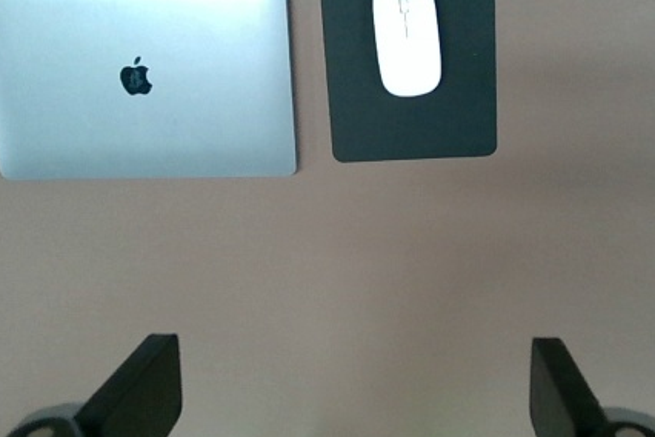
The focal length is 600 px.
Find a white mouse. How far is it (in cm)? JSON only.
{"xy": [406, 23], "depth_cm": 54.0}
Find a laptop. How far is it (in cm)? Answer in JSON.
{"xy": [129, 66], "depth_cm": 57.0}
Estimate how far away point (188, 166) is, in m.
0.596
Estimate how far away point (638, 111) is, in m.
0.587
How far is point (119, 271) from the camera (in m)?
0.630
